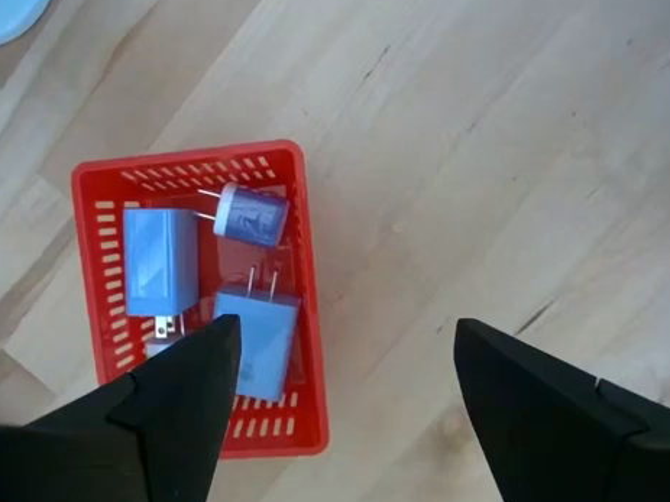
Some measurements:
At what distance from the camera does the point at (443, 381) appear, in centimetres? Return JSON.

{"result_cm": 28.4}

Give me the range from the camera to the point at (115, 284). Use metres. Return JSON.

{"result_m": 0.237}

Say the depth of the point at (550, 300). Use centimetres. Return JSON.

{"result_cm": 28.0}

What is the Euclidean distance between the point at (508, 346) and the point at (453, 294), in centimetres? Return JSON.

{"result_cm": 19.3}

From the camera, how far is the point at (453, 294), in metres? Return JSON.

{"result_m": 0.280}

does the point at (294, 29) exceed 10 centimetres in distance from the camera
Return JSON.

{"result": true}

